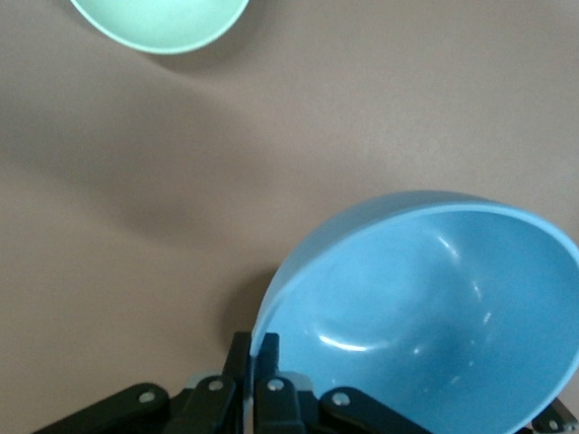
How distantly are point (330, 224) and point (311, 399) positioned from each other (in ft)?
0.20

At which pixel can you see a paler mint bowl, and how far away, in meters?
[161, 9], 0.296 meters

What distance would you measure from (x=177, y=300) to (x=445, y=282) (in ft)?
0.93

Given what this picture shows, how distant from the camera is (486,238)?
170 millimetres

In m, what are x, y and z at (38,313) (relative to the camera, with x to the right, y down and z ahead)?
(-0.244, 0.094, 0.372)

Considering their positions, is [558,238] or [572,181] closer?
[558,238]

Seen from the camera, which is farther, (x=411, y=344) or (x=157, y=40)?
(x=157, y=40)

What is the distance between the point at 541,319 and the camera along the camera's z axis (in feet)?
0.53

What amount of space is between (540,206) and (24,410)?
0.60m

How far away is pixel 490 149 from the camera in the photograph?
0.40 m

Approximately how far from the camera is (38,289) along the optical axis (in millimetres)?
364

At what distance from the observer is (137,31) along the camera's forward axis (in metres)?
0.28

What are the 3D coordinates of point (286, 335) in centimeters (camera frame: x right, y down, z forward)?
(-0.2, 5.5, 18.3)

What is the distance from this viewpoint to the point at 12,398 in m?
0.40

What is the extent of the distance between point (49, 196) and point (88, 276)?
8.3 cm

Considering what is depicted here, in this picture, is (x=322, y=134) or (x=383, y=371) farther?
(x=322, y=134)

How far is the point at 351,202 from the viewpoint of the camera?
15.50 inches

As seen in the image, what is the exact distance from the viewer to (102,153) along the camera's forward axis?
0.34 meters
